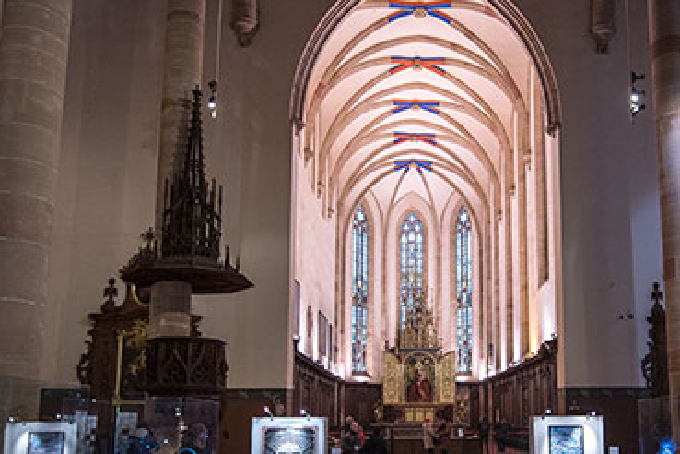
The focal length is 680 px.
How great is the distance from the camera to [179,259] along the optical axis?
7.35 m

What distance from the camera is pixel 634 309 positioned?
13746 mm

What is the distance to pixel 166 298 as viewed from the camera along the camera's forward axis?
825 centimetres

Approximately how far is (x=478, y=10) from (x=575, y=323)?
9922 mm

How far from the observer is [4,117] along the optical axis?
21.6 ft

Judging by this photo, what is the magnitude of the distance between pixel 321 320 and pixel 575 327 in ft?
35.9

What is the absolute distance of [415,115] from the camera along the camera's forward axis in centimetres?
2806

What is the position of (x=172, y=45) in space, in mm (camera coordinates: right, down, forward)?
(-2321, -2522, 10771)

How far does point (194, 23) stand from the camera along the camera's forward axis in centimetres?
1100

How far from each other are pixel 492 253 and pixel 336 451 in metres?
19.6

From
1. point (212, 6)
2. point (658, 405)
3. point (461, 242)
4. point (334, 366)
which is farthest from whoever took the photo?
point (461, 242)

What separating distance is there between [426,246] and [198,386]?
28.5 meters

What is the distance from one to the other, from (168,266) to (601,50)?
40.1ft

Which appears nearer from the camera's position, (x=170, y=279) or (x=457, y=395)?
(x=170, y=279)

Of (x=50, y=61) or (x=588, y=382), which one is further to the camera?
(x=588, y=382)

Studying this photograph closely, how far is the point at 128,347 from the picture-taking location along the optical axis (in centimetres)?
1464

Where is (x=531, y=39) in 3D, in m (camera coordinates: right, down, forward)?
(4.48, -4.24, 16.06)

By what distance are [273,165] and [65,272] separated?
4893 millimetres

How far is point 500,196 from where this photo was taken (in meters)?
27.2

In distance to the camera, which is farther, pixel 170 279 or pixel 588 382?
pixel 588 382

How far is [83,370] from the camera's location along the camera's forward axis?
48.2 ft

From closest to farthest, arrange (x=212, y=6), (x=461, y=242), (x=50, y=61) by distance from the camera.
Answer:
1. (x=50, y=61)
2. (x=212, y=6)
3. (x=461, y=242)

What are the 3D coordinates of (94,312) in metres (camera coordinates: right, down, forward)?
(-5.03, 1.88, 15.05)
